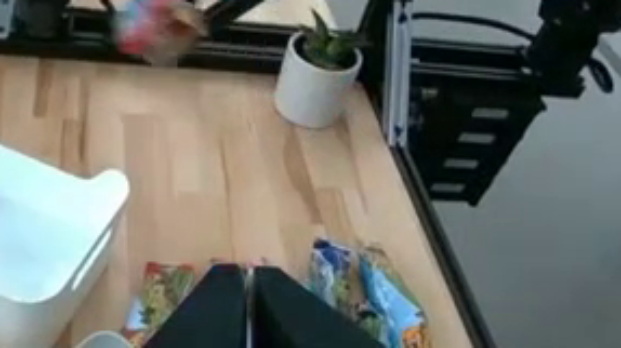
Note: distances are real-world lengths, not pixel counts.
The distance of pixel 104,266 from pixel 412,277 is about 0.262 m.
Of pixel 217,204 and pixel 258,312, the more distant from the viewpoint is pixel 217,204.
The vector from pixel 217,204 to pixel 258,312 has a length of 0.535 m.
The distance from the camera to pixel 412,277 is 0.624 m.
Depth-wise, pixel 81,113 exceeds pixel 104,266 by 0.121 m.
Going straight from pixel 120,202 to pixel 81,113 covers 0.185 m.
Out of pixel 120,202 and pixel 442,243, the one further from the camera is pixel 442,243.
